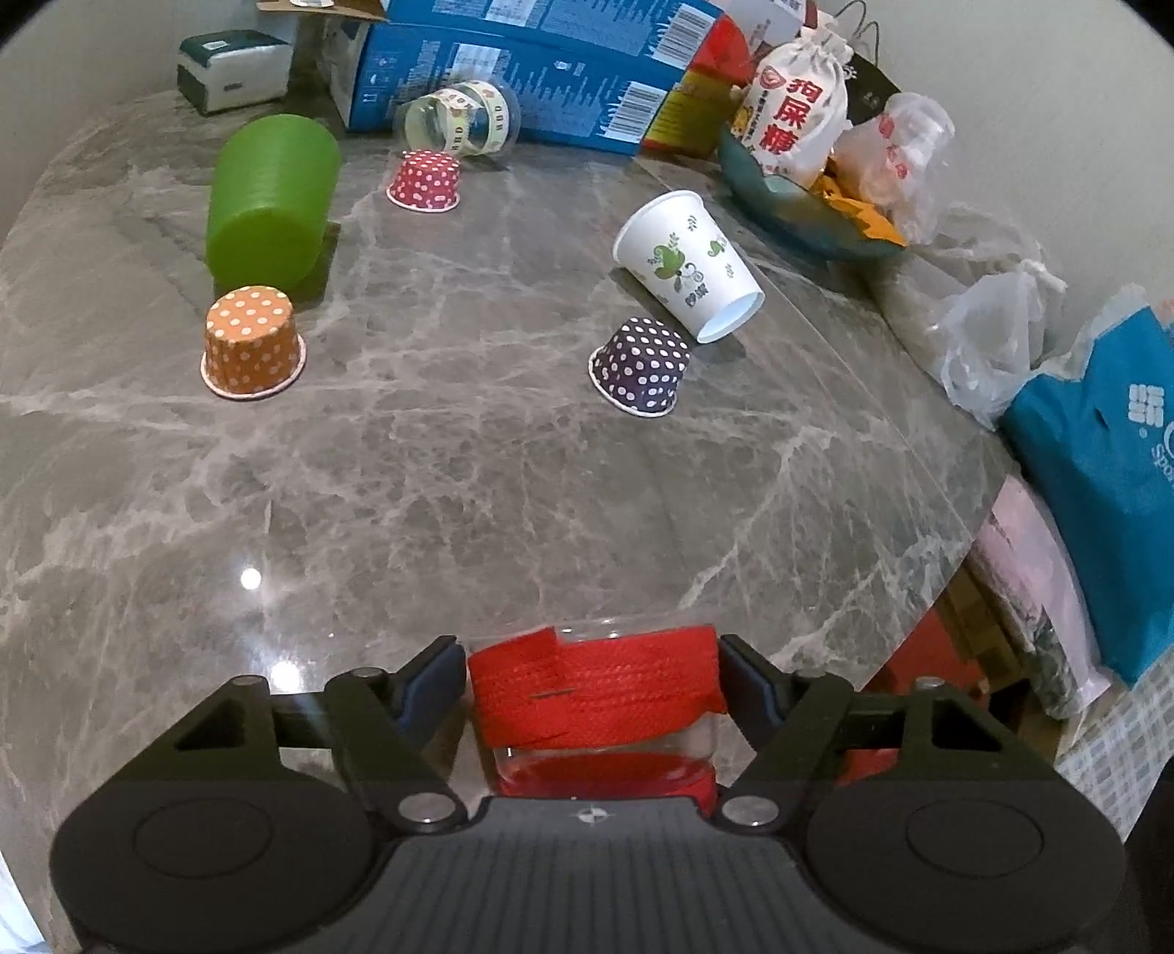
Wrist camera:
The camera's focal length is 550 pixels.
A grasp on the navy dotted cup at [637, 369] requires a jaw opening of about 0.040 m.
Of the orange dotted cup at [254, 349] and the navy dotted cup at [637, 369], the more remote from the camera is the navy dotted cup.
